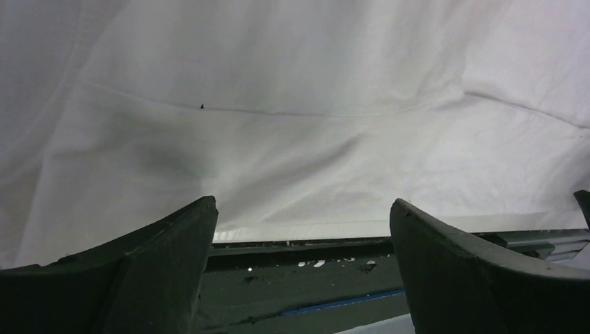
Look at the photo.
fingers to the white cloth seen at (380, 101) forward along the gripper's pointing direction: 6.3 centimeters.
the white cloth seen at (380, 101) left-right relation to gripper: Right.
